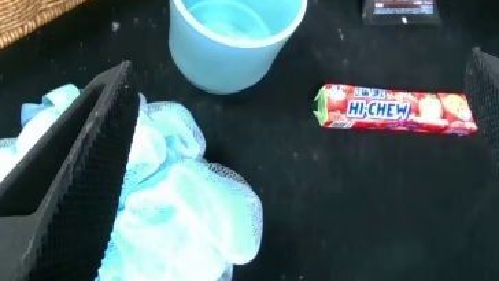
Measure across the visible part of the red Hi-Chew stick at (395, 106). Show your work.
Physical size ≈ 2.8 cm
Endpoints: (395, 130), (396, 93)
Size in the image = √((396 - 395)² + (130 - 93)²) = 37 px
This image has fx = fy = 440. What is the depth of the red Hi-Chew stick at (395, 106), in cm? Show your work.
Depth = focal length · physical size / size in the image = 440 · 2.8 / 37 = 33.3 cm
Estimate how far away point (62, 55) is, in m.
0.305
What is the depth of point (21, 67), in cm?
29.5
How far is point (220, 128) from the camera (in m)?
0.310
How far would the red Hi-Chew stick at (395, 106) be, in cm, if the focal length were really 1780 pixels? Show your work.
Depth = focal length · physical size / size in the image = 1780 · 2.8 / 37 = 134.7 cm
